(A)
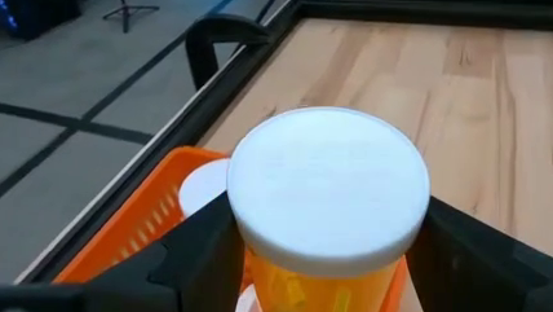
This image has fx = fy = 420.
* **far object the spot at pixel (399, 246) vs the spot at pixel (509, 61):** spot at pixel (509, 61)
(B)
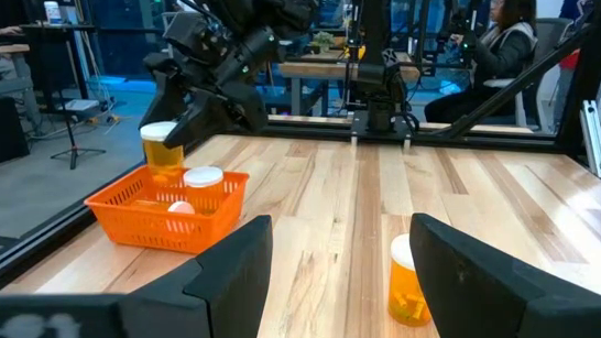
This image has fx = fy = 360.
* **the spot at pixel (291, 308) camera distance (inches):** 12.5
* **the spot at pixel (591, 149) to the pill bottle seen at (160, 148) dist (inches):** 27.4
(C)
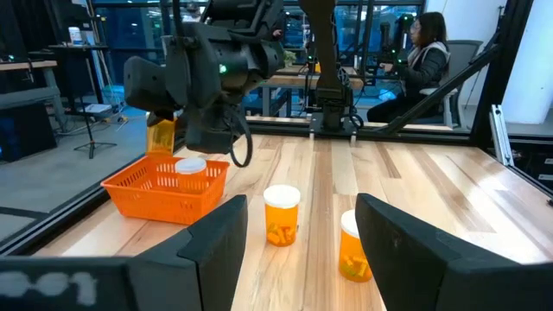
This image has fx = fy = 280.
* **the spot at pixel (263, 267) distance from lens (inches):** 12.6
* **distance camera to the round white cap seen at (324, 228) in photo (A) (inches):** 3.2
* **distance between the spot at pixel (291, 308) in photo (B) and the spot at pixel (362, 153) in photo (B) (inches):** 16.2
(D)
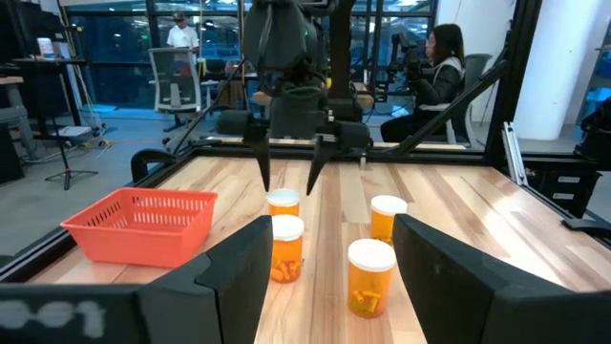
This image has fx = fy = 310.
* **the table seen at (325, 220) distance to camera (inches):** 19.1
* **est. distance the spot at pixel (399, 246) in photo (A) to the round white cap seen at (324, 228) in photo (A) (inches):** 0.6
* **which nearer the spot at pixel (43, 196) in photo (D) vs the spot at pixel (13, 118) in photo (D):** spot at pixel (43, 196) in photo (D)
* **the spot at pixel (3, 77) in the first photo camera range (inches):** 96.2
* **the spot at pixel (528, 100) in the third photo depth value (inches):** 124.8
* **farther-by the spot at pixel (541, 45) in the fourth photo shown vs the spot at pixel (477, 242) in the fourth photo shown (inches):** 107.6
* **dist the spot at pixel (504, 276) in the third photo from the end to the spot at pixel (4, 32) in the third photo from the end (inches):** 163.8
